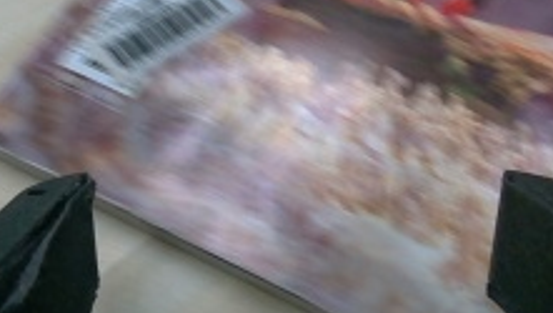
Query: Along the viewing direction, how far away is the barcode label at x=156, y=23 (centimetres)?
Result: 14.4
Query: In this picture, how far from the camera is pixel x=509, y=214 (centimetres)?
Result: 8.9
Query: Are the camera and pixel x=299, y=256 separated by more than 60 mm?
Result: Yes.
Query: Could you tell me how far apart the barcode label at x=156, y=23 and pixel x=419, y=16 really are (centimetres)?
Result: 7.2
